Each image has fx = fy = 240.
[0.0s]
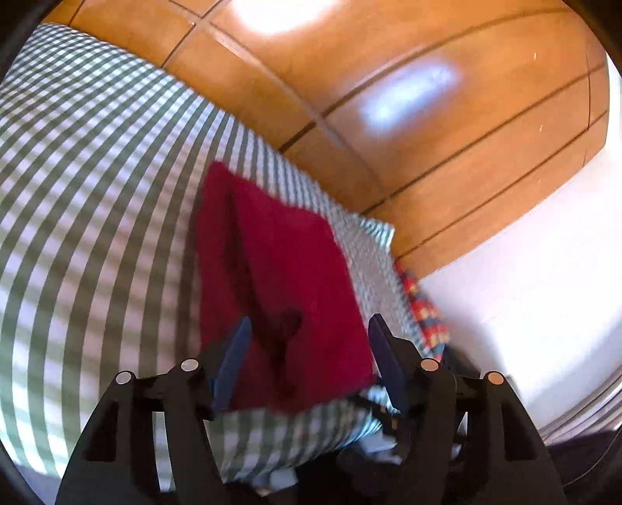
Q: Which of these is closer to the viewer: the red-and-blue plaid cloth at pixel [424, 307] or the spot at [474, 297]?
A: The red-and-blue plaid cloth at pixel [424, 307] is nearer.
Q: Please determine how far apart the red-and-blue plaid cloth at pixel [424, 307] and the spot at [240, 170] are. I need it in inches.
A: ~30.2 in
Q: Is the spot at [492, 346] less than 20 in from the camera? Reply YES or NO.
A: NO
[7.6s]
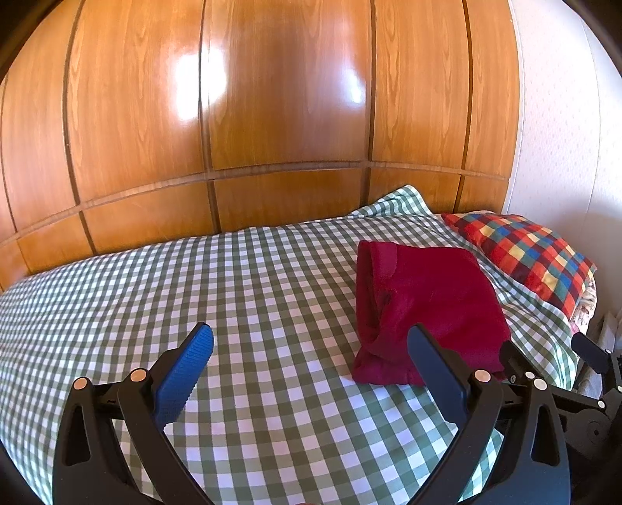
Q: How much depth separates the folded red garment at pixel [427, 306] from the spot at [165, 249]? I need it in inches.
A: Roughly 10.3 in farther from the camera.
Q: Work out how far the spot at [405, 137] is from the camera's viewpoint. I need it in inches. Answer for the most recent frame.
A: Roughly 19.9 in from the viewpoint.
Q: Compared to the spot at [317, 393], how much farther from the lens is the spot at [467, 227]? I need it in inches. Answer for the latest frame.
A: Depth difference is 8.3 in.
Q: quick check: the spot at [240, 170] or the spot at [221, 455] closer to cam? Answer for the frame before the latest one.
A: That would be the spot at [221, 455].
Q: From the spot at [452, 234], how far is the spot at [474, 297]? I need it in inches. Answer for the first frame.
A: They're about 17.1 in apart.
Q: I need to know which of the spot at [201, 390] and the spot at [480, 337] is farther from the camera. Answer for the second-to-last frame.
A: I'd go with the spot at [480, 337].
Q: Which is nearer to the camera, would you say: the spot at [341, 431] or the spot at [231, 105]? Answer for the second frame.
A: The spot at [341, 431] is nearer the lens.
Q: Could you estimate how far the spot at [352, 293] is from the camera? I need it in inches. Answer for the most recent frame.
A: Maybe 13.7 in.
